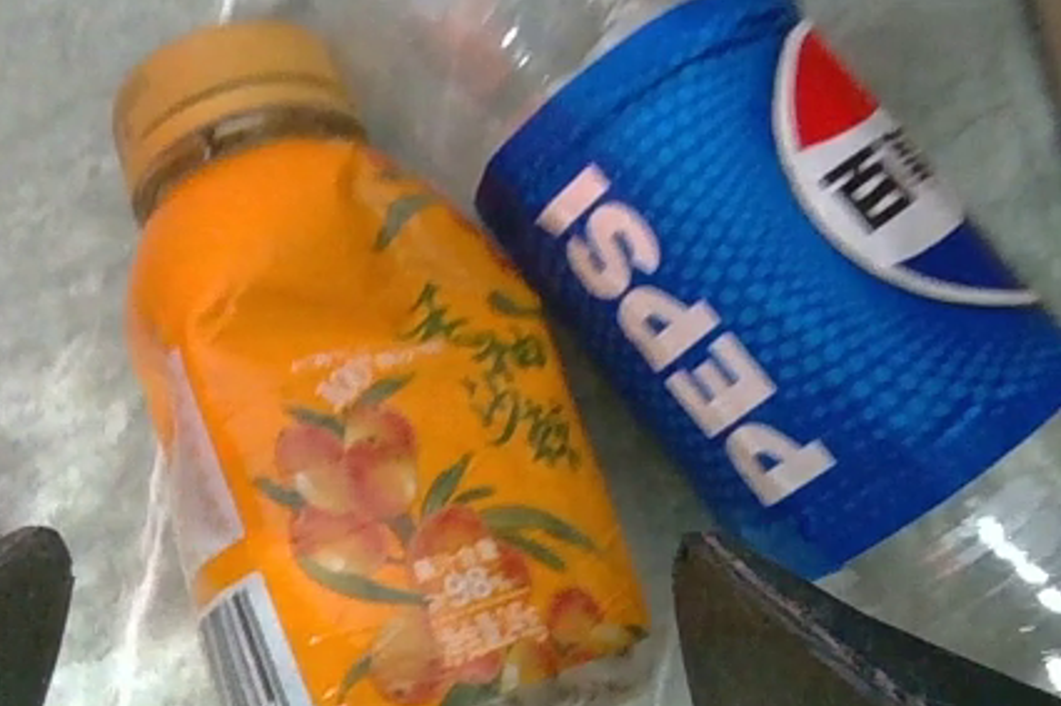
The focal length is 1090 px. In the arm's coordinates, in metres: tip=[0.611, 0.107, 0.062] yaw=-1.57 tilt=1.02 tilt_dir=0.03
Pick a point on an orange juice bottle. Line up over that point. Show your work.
Orange juice bottle: at (418, 597)
Going straight down, the gripper lands at: (369, 555)
Offset right in the image ≈ 0.007 m
Offset up in the image ≈ -0.006 m
Image right, in the arm's axes = (cos(yaw), sin(yaw)) = (cos(-1.57), sin(-1.57)) = (0.001, -1.000)
Image up, in the arm's axes = (-sin(yaw), cos(yaw)) = (1.000, 0.001)
Move = offset right × image right + offset up × image up = 0.007 × (0.001, -1.000) + (-0.006) × (1.000, 0.001) = (-0.006, -0.007) m
Goal = tip + move = (0.611, 0.107) + (-0.006, -0.007) = (0.605, 0.100) m
Distance to move = √((-0.006)² + (-0.007)²) = 0.009 m
Already lined up (within 0.02 m)? 0.009 < 0.02, so yes
